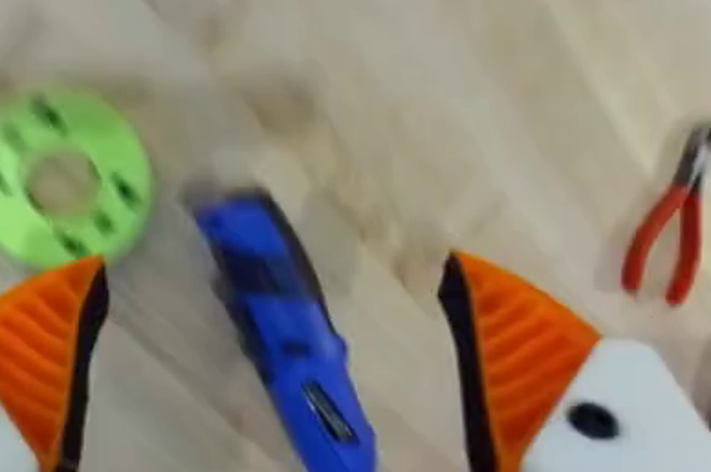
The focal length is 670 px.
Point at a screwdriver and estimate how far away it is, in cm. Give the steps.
Pixel: (292, 354)
Edge pixels: (259, 370), (339, 335)
Span in pixels = sqrt((339 - 259)^2 + (370 - 335)^2) = 87 px
Real span ≈ 5.0 cm
Distance = focal length * real span / span in pixels = 670 * 5.0 / 87 = 38.5 cm
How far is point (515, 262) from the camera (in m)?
0.458
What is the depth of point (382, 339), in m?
0.438
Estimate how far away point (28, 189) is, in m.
0.342
